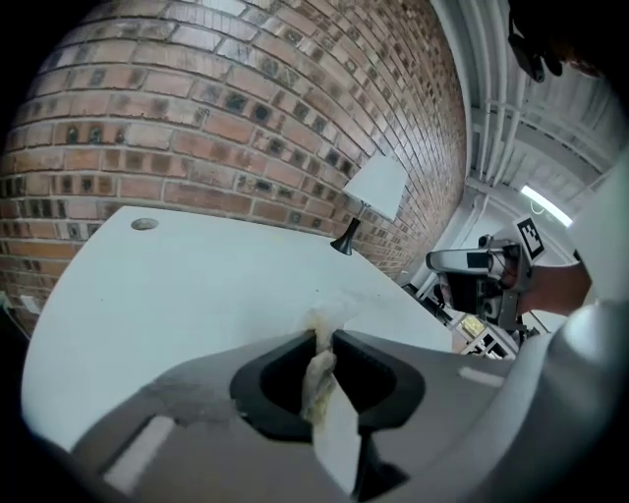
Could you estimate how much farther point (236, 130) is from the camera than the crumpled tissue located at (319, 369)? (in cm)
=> 17
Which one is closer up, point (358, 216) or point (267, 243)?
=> point (267, 243)
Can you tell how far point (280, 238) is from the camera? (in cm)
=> 42
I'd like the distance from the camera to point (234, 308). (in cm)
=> 17
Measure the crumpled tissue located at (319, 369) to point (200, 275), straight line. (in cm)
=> 20
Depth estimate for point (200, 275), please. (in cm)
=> 18
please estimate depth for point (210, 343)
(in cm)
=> 12
